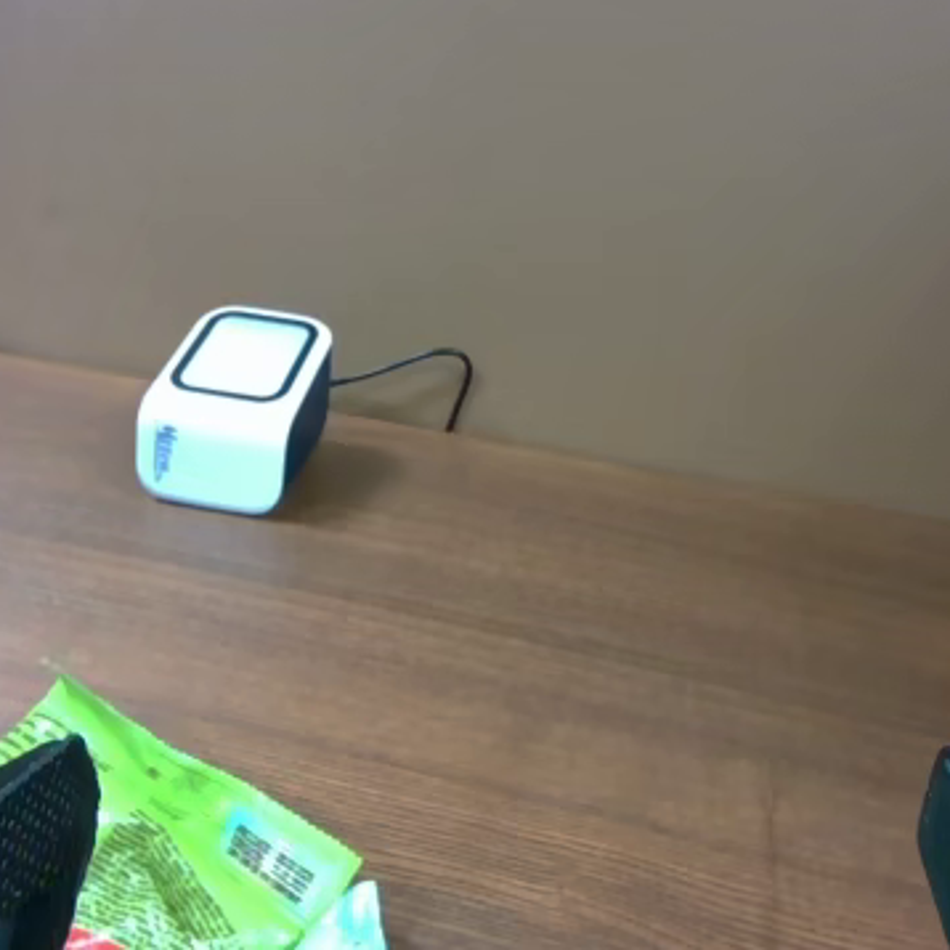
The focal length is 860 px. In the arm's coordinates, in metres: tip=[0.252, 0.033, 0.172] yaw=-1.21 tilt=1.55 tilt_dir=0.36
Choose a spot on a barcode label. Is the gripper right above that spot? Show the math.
Barcode label: at (266, 858)
Spot straight below the gripper: below the image
Offset right in the image ~ -0.057 m
Offset up in the image ~ 0.116 m
Image right, in the arm's axes = (cos(yaw), sin(yaw)) = (cos(-1.21), sin(-1.21)) = (0.353, -0.936)
Image up, in the arm's axes = (-sin(yaw), cos(yaw)) = (0.936, 0.353)
Move = offset right * image right + offset up * image up = -0.057 * (0.353, -0.936) + 0.116 * (0.936, 0.353) = (0.088, 0.094) m
Goal = tip + move = (0.252, 0.033) + (0.088, 0.094) = (0.340, 0.127) m
Distance to move = sqrt(0.088**2 + 0.094**2) = 0.129 m
Lined up (within 0.02 m)? 0.129 >= 0.02, so no
